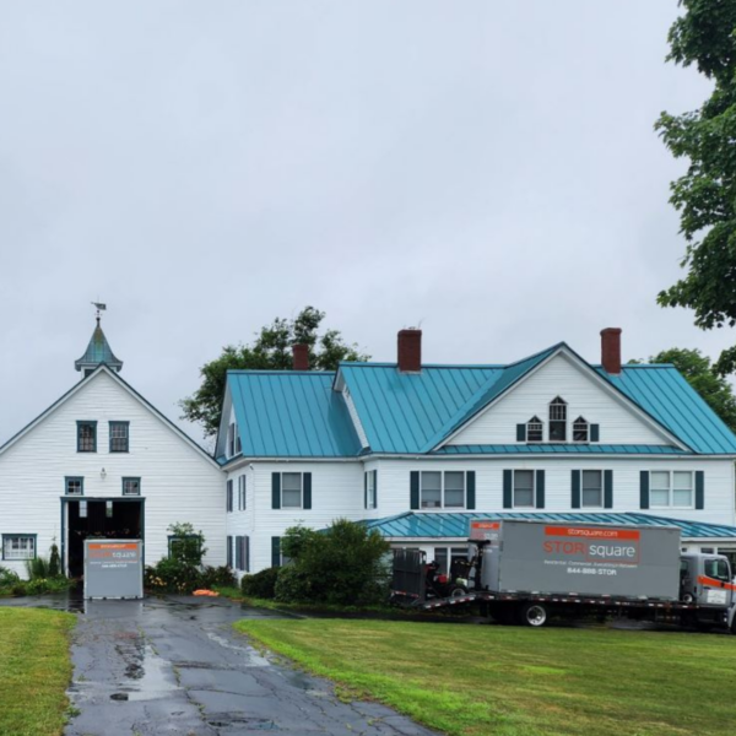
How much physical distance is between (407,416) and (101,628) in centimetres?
2252

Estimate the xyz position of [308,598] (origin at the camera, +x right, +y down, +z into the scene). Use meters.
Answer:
(-2.12, 8.21, 40.44)

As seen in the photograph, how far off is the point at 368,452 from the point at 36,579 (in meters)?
15.5

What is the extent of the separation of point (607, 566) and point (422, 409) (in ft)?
48.0

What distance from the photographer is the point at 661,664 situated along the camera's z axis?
76.3 ft

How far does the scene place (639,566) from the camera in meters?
35.8

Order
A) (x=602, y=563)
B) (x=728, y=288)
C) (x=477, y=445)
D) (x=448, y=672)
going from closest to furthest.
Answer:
(x=448, y=672), (x=728, y=288), (x=602, y=563), (x=477, y=445)

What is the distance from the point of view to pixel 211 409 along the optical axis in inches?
2849

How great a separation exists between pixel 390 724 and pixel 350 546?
26269mm

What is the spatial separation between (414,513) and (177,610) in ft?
38.0

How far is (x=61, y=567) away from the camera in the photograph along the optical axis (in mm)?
50875

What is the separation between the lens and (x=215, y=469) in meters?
53.7

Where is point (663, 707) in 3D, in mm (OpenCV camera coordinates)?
(4262, 4900, 16375)

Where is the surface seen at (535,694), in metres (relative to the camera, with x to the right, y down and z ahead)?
(2.47, 4.82, 16.70)

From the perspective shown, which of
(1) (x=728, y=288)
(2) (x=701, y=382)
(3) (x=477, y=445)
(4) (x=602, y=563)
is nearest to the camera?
(1) (x=728, y=288)

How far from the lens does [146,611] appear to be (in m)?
35.5

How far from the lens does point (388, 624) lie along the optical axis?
3133 centimetres

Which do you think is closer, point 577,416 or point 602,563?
point 602,563

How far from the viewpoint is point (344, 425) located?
164ft

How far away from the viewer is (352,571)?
39.8m

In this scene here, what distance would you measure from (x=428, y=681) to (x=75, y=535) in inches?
1732

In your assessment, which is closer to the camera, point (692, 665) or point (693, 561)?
point (692, 665)
